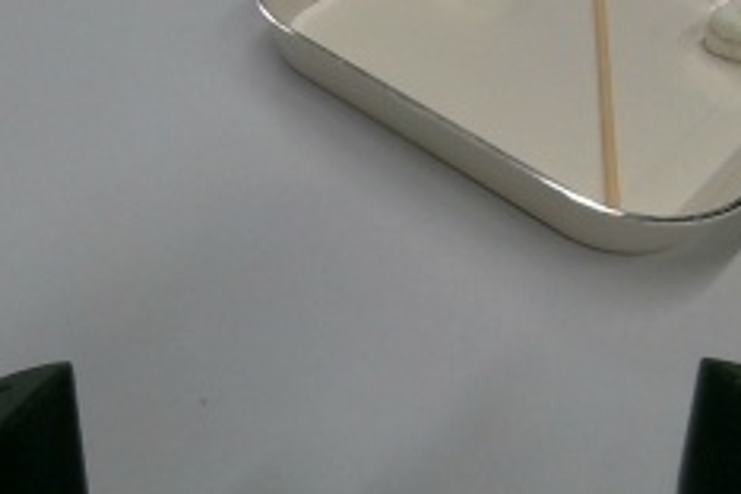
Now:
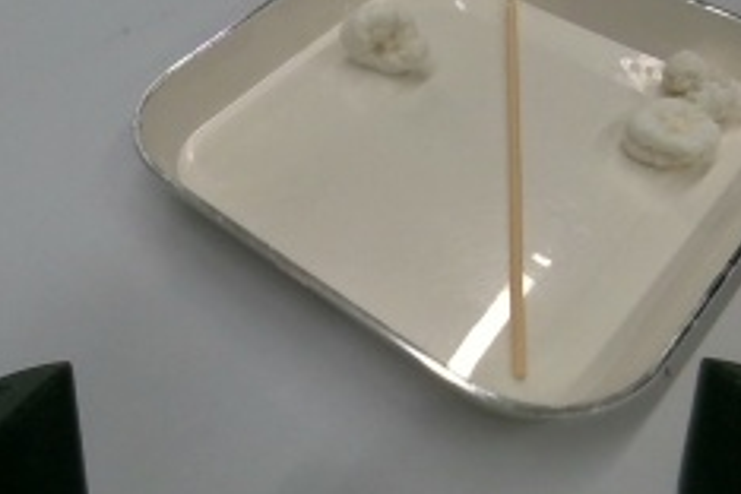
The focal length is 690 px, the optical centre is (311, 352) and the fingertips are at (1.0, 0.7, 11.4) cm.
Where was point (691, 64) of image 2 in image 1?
out of view
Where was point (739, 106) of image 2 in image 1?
out of view
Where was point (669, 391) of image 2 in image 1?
out of view
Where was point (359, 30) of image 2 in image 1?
out of view
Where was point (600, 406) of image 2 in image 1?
[691, 221]
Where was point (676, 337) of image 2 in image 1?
out of view
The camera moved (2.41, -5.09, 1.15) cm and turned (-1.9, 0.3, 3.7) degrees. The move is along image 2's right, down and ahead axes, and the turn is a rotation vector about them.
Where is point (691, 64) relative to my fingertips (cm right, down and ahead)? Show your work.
Match in image 1: out of view, so can't triangulate
Estimated depth ≈ 19.7 cm
Right of the camera ≈ 11.0 cm
Down from the camera ≈ -8.3 cm
From the fingertips = (right, down, depth) − fingertips = (11.0, -8.3, 19.7) − (1.0, 0.7, 11.4) = (10.0, -9.0, 8.3) cm
If I closed now, would that point be between the fingertips? no
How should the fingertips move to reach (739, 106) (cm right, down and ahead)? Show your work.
Match in image 1: out of view, so can't triangulate
Estimated depth ≈ 19.4 cm
Right of the camera ≈ 12.2 cm
Down from the camera ≈ -7.0 cm
From the fingertips = (right, down, depth) − fingertips = (12.2, -7.0, 19.4) − (1.0, 0.7, 11.4) = (11.2, -7.7, 8.0) cm
If I closed now, would that point be between the fingertips? no
